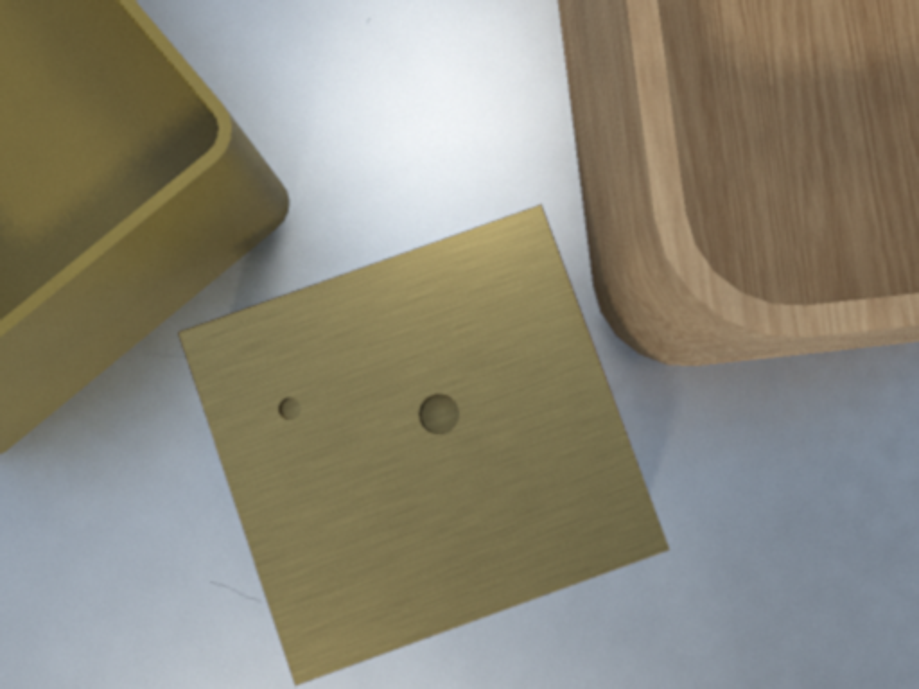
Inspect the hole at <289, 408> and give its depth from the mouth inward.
0.7 cm
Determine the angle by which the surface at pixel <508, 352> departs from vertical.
90 deg
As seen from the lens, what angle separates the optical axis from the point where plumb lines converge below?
5 deg
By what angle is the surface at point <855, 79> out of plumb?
90 deg
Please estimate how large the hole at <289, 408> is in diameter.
0.8 cm
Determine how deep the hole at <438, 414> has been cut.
2.4 cm
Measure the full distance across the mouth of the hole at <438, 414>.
1.4 cm
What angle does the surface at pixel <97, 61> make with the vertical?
90 deg
